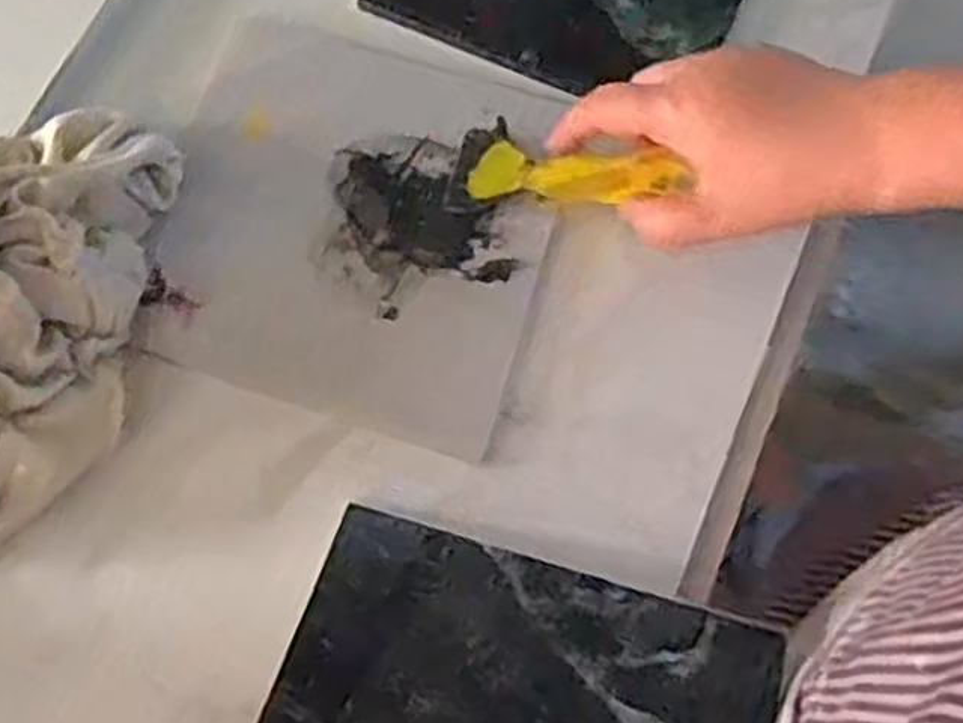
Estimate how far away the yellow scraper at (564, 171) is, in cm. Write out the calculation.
Endpoints: (470, 166), (692, 174)
True span ≈ 11.1 cm
Span in pixels = √((692 − 470)² + (174 − 166)²) = 222 px
Focal length ≈ 1060 px
Depth = focal length × true span / span in pixels = 1060 × 11.1 / 222 = 53.0 cm
